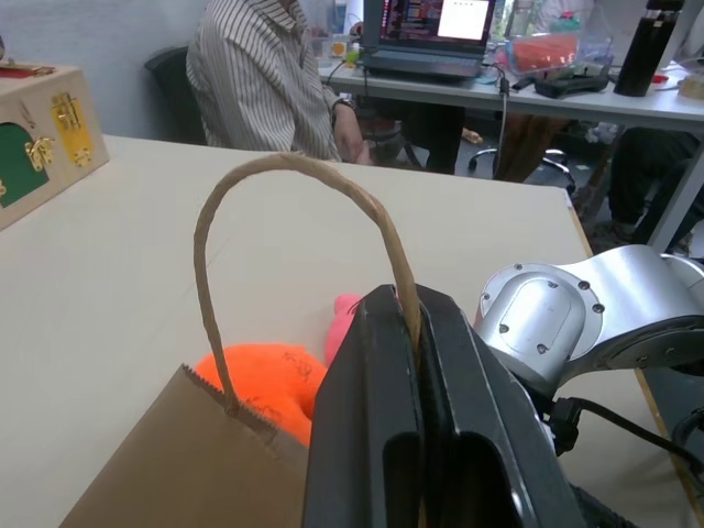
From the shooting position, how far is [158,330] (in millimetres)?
405

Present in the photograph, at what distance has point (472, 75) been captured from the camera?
112.9cm

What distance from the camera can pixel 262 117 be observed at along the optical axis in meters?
1.024

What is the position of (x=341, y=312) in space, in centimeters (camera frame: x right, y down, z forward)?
(-0.5, 3.9, 36.9)

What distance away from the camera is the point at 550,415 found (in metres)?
0.207

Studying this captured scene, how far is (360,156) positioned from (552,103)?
0.490 m

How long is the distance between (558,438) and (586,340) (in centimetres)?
4.9

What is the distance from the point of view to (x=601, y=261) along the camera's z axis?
238 mm

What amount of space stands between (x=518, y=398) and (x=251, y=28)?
3.405 ft

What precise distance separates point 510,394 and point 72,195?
0.720m

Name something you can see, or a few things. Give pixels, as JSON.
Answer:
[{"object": "twine handle", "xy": [288, 162]}]

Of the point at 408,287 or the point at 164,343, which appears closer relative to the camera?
the point at 408,287

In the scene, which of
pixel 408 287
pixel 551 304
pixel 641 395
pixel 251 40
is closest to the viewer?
pixel 408 287

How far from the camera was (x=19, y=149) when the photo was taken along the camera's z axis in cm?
56.2

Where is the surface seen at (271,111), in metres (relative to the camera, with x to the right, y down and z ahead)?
(-0.182, -0.371, 1.035)

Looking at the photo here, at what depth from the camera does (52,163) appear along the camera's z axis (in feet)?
2.010

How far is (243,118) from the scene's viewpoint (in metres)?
1.011

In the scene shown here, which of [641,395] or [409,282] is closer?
[409,282]
